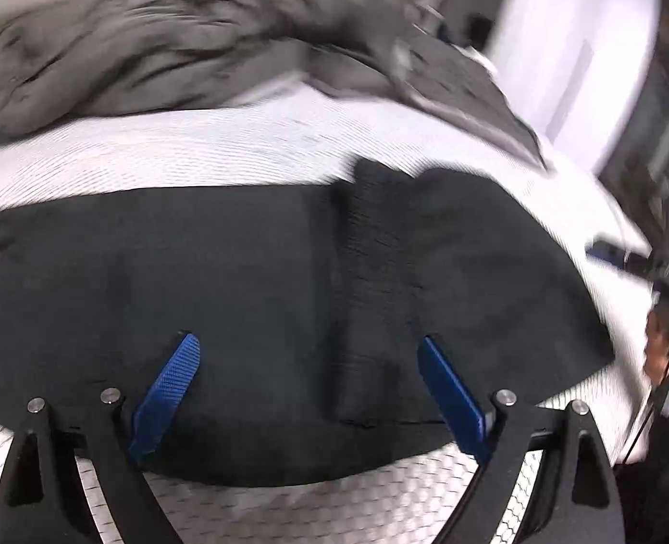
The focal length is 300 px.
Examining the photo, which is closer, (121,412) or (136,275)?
(121,412)

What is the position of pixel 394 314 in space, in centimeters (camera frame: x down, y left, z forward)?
(2.7, -3.7, 18.2)

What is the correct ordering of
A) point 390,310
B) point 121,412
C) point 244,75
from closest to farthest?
point 121,412
point 390,310
point 244,75

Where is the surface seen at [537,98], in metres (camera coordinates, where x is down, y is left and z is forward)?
(-1.253, -1.548, 1.538)

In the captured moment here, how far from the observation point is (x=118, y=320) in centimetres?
13.1

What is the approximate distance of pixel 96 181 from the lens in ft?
0.701

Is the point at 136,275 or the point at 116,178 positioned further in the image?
the point at 116,178

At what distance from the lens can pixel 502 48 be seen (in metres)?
1.539

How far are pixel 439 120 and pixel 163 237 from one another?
60.7 cm

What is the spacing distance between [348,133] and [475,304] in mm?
313

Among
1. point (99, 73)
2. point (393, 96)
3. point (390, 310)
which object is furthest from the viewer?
point (393, 96)

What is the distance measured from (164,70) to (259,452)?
1.618 ft

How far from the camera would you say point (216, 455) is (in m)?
0.112

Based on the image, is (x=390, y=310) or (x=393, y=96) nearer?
(x=390, y=310)

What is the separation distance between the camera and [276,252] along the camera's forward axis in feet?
0.654

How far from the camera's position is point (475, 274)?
0.724ft

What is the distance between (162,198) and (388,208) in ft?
0.587

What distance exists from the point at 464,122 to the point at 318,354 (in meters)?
0.633

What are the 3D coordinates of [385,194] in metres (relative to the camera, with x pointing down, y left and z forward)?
(-0.064, -0.043, 0.239)

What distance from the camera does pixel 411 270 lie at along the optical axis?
8.11 inches

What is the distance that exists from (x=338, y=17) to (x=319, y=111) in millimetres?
344

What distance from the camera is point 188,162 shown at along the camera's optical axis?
0.868ft

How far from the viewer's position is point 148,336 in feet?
0.437
